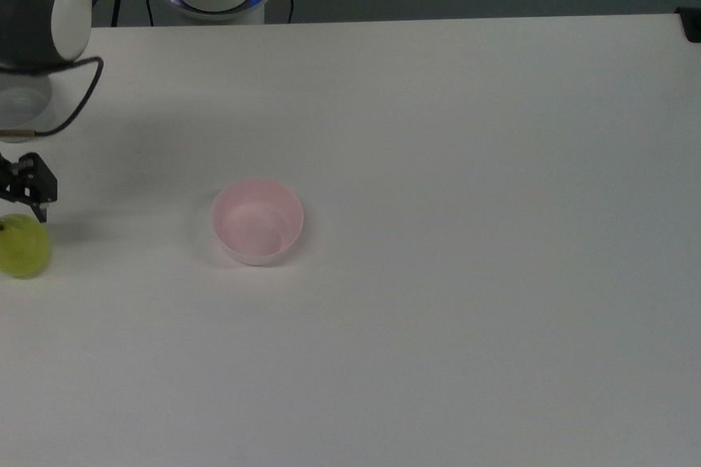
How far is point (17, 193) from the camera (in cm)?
77.4
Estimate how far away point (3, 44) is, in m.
0.585
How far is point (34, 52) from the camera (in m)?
0.589
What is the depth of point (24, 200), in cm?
78.7
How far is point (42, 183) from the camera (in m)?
0.762
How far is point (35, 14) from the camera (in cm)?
56.9
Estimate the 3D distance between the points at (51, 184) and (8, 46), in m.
0.228
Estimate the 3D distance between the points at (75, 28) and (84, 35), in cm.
1.8
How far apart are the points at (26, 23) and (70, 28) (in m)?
0.035
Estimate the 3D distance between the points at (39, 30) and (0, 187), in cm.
23.4
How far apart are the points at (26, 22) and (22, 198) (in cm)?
24.9
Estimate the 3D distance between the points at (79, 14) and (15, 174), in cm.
22.0
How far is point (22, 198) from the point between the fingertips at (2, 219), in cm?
7.6
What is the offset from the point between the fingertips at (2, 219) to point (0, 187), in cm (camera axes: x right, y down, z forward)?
2.7, -2.6, -7.7
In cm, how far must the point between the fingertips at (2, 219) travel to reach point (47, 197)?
8.8
